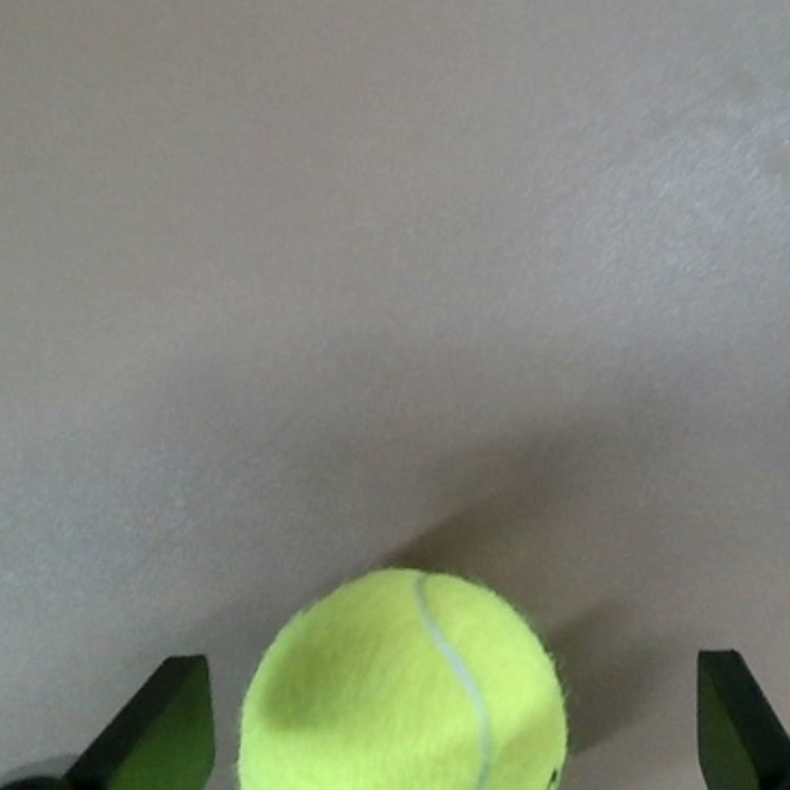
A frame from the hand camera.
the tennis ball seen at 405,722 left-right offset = Left 0.9 cm
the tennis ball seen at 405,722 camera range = 15.2 cm
